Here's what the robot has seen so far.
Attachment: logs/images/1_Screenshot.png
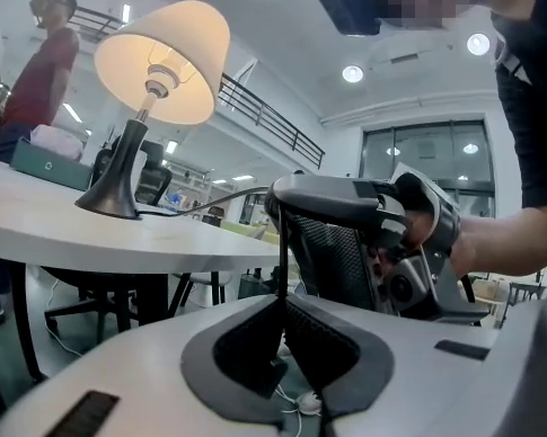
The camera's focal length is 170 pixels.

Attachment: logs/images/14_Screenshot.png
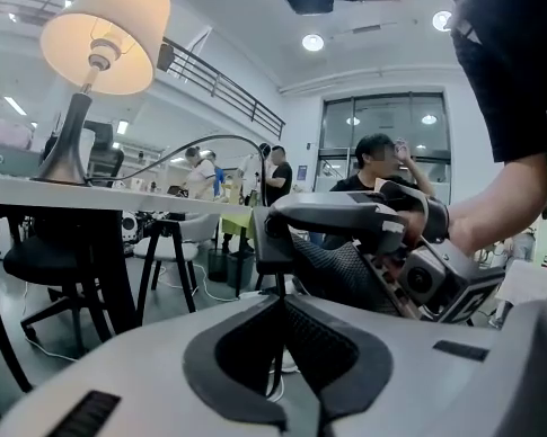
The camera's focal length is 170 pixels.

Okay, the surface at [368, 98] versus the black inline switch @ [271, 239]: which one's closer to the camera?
The black inline switch @ [271, 239]
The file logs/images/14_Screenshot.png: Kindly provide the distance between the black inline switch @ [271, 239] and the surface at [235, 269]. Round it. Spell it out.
One hundred forty-two centimetres
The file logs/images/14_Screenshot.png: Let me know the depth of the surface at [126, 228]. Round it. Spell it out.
One hundred eighty-six centimetres
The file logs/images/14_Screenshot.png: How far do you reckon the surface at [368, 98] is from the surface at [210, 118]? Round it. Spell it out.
Four hundred thirty-five centimetres
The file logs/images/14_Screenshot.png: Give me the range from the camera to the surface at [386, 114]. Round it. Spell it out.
Three hundred sixty-six centimetres
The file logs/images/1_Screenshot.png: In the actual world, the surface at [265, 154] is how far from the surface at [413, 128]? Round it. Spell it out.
Four hundred twenty-four centimetres
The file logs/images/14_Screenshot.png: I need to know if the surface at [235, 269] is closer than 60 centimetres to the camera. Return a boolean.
False
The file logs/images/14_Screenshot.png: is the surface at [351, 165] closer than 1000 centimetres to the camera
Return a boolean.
True
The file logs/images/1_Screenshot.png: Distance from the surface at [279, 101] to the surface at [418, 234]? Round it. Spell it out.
Five hundred six centimetres
